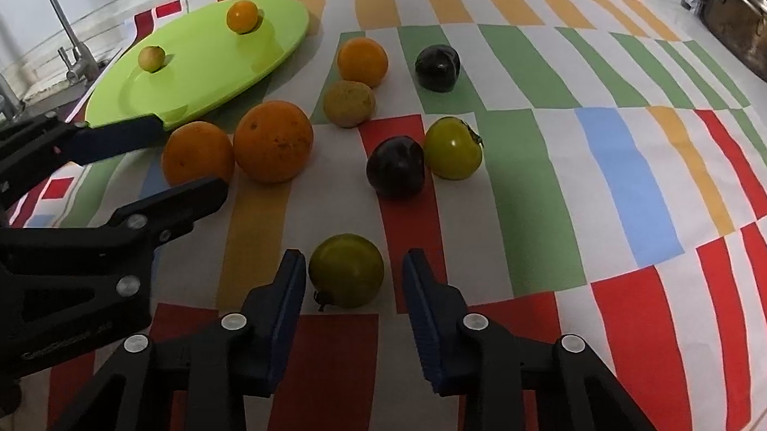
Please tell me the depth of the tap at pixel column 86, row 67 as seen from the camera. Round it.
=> 33 cm.
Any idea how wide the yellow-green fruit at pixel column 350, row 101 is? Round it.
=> 3 cm.
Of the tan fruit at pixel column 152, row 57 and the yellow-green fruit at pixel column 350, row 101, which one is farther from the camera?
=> The tan fruit.
